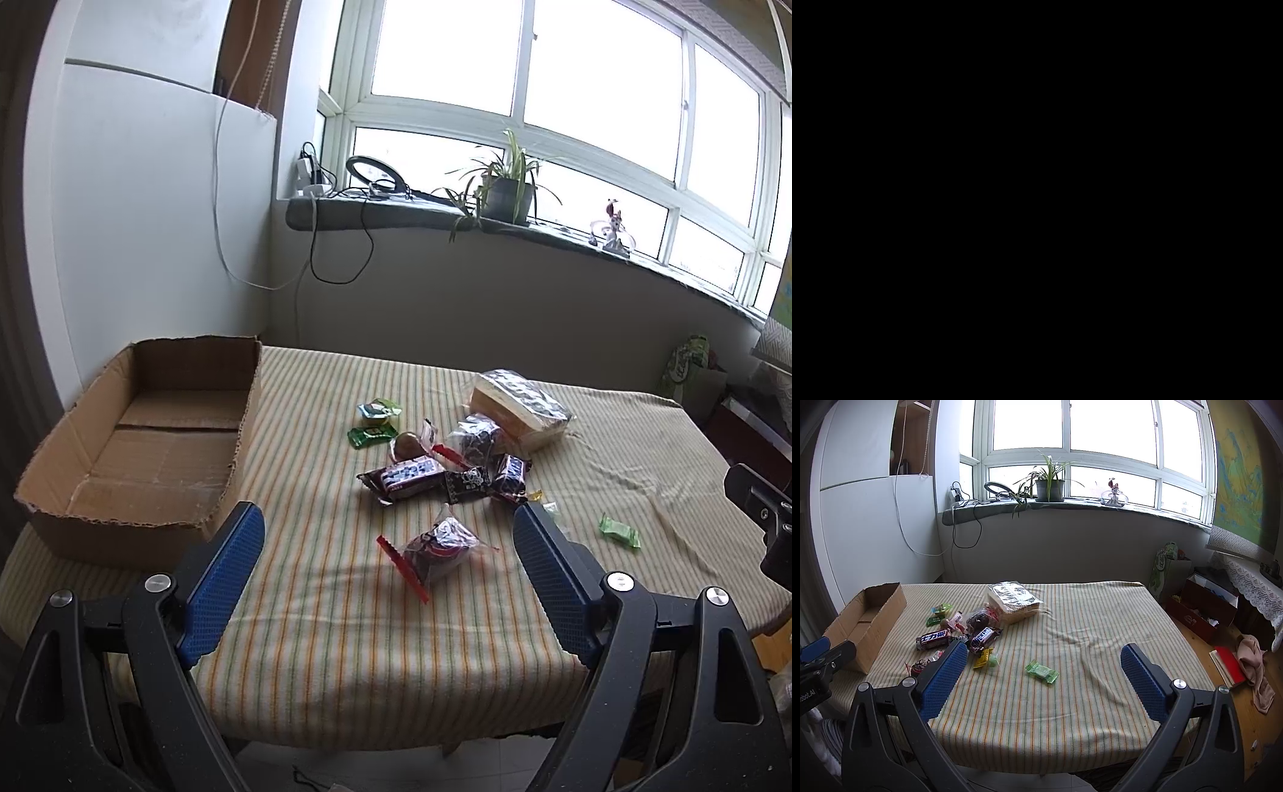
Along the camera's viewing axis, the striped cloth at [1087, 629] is 34.6 centimetres out.
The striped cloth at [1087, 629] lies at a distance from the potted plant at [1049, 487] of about 65.2 centimetres.
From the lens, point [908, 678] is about 6.2 centimetres away.
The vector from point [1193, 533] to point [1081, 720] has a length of 110.1 centimetres.
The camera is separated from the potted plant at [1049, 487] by 72.8 centimetres.
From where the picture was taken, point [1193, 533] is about 75.9 centimetres away.
